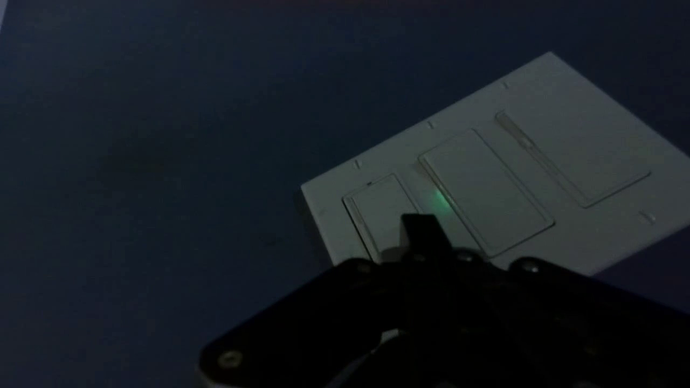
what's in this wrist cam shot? A dark gripper is up close to a pale wall plate with several switches on a dark bluish surface, in dim light.
Would you say the point at [258, 126] sits under 400 mm away from the camera? (yes/no) Yes
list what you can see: A pale switch plate with rocker-style switches, a small green light, a dark gripper and a plain bluish surface.
How much distance separates the camera from the small green glow at pixel [442, 199], in mm? Approximately 196 mm
Work out whether the point at [590, 196] or the point at [481, 91] is the more distant one. The point at [481, 91]
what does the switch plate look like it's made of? Pale plastic, by the look of it
